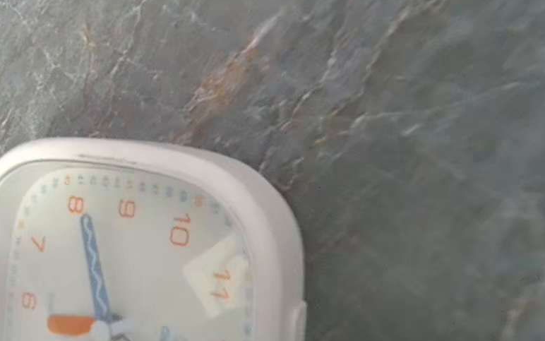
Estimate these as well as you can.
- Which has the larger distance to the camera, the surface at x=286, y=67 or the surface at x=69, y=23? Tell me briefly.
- Looks like the surface at x=69, y=23.
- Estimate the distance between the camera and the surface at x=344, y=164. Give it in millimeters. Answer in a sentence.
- The camera is 133 mm from the surface at x=344, y=164.
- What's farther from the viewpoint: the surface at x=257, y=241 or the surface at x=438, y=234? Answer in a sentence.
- It would be the surface at x=438, y=234.
